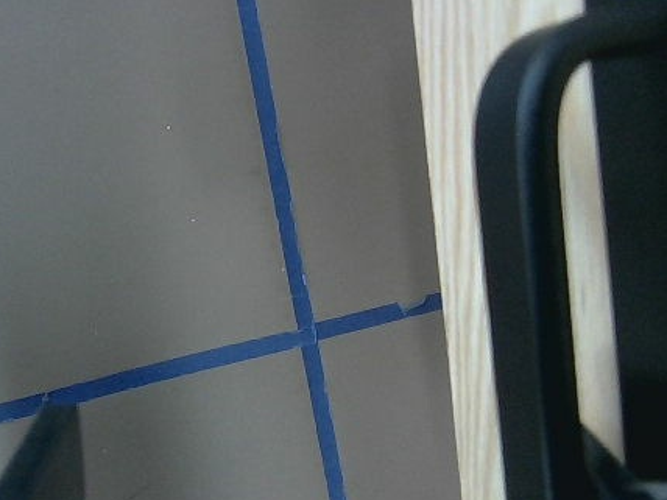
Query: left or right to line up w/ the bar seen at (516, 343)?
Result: Right
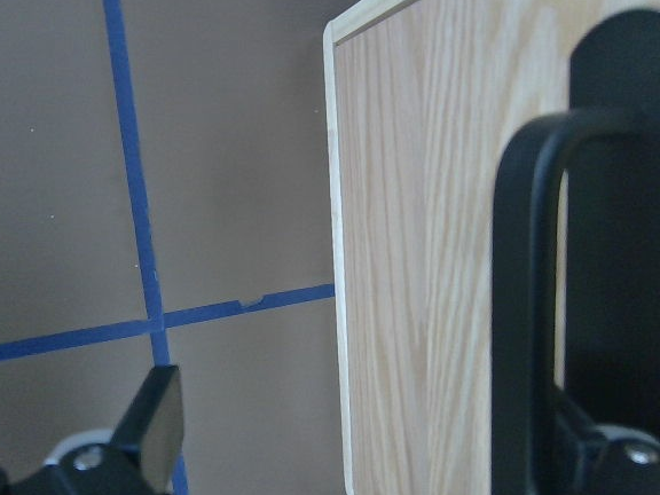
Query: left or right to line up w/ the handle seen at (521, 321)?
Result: Right
